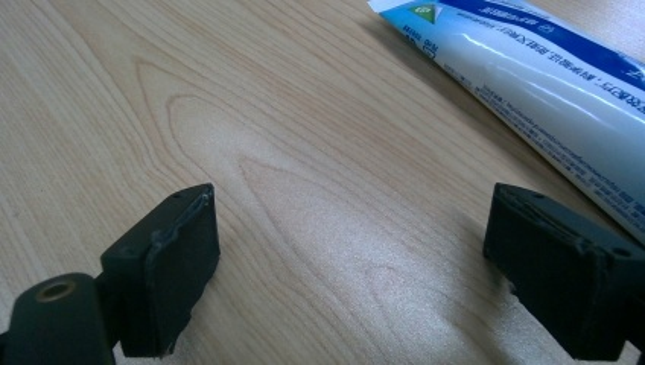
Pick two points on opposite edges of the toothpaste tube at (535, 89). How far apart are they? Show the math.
True size ≈ 3.7 cm
Edges: (507, 122), (583, 35)
Size in pixels = √((583 − 507)² + (122 − 35)²) = 116 px
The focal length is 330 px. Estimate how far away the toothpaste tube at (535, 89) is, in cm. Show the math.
Distance = focal length × true size ÷ size in pixels = 330 × 3.7 ÷ 116 = 10.5 cm
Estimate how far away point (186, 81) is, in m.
0.14
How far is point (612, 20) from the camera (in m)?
0.15
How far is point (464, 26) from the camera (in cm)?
12.3
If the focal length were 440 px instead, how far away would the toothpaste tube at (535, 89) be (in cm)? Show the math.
Distance = focal length × true size ÷ size in pixels = 440 × 3.7 ÷ 116 = 14.0 cm
